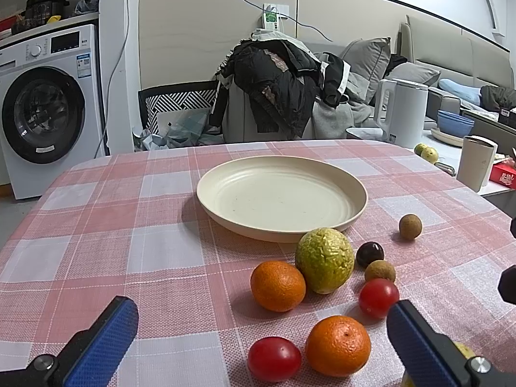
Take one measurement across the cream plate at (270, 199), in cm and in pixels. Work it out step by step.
Physical size ≈ 20.8 cm
Edge pixels: (196, 190), (365, 207)
Apparent size = sqrt((365 - 196)^2 + (207 - 190)^2) = 170 px
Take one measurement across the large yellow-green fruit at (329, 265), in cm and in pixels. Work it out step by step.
Physical size ≈ 4.9 cm
Edge pixels: (309, 231), (340, 285)
Apparent size = sqrt((340 - 309)^2 + (285 - 231)^2) = 62 px
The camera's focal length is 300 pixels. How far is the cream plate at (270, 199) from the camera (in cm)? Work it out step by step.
Depth = focal length * physical size / apparent size = 300 * 20.8 / 170 = 36.7 cm
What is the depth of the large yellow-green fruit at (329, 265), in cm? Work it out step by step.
Depth = focal length * physical size / apparent size = 300 * 4.9 / 62 = 23.7 cm
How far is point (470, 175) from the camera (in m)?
0.696
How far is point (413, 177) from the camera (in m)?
0.483
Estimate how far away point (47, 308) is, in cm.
19.6
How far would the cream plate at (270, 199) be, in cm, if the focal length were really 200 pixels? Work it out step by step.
Depth = focal length * physical size / apparent size = 200 * 20.8 / 170 = 24.5 cm
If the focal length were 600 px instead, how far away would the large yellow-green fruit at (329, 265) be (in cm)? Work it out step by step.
Depth = focal length * physical size / apparent size = 600 * 4.9 / 62 = 47.4 cm
